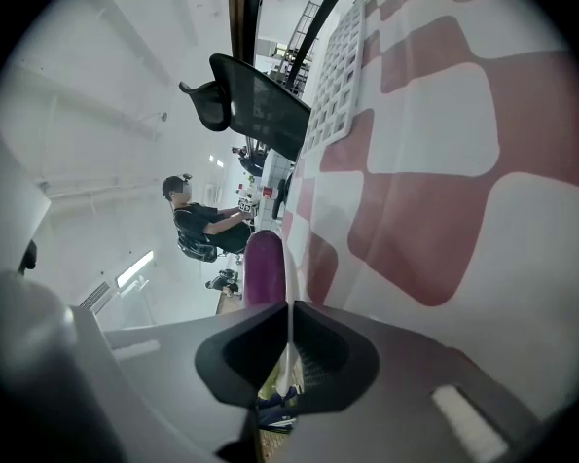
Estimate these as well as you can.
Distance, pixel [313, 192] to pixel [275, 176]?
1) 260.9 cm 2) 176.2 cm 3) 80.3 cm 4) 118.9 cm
3

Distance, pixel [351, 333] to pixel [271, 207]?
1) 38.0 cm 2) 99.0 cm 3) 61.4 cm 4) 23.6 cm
2

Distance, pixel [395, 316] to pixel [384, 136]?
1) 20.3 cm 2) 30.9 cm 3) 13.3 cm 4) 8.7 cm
3

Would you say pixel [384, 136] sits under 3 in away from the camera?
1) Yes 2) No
2

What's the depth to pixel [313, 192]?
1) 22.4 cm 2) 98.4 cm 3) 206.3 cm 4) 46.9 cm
1

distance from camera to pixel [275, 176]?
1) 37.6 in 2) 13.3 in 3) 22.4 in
1

